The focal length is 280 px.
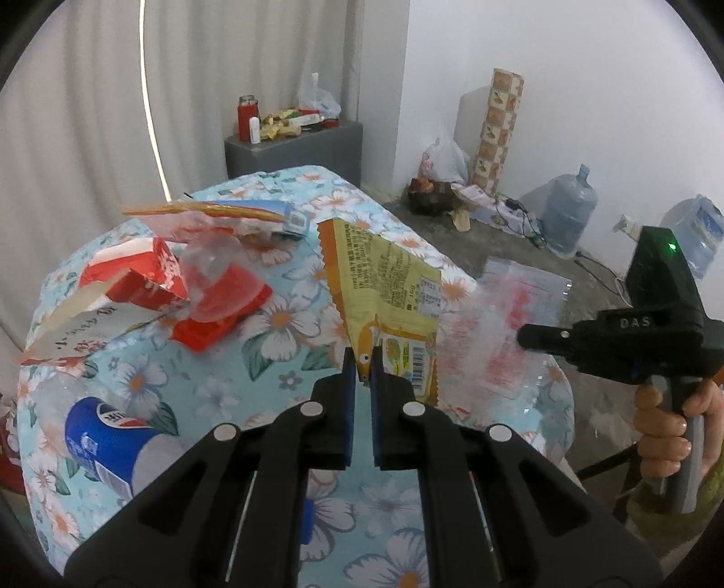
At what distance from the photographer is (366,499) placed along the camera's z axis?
141 mm

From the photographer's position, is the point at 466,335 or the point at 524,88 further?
the point at 524,88

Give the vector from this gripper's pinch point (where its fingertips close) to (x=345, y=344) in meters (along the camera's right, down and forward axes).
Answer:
(-0.014, 0.011, 0.093)

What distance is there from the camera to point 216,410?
17.4cm

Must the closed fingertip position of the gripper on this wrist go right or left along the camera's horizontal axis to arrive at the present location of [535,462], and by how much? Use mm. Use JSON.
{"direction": "right", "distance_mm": 45}

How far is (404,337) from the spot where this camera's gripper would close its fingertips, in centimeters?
3.1

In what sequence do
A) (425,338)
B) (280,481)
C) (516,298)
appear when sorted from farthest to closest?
(516,298), (425,338), (280,481)

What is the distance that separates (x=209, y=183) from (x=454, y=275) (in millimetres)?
1076

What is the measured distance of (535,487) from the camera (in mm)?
48

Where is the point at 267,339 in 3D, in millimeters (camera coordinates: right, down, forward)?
(-80, 43, 220)

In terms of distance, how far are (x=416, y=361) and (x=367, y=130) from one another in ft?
4.577

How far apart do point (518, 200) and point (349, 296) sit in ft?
5.459

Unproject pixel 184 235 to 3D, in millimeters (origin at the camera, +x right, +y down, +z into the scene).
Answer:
(-168, -49, 220)

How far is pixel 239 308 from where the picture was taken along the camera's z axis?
22.3 cm

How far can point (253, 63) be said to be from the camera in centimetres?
83.9

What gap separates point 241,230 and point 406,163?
1287 millimetres

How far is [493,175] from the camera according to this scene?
1.314 meters

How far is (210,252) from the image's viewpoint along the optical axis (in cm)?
22.8

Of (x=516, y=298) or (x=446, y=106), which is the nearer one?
(x=516, y=298)

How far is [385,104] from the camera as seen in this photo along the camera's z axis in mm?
1110

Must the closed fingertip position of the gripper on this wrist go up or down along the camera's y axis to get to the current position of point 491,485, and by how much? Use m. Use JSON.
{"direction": "down", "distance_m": 0.017}

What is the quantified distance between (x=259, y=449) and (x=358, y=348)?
58 millimetres

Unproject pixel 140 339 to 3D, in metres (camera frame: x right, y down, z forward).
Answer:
(-0.221, 0.051, 0.206)

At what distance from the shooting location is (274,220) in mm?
205

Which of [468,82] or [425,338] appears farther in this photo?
[468,82]

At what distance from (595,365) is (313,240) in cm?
32.8

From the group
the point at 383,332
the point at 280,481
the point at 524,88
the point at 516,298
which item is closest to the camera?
the point at 280,481
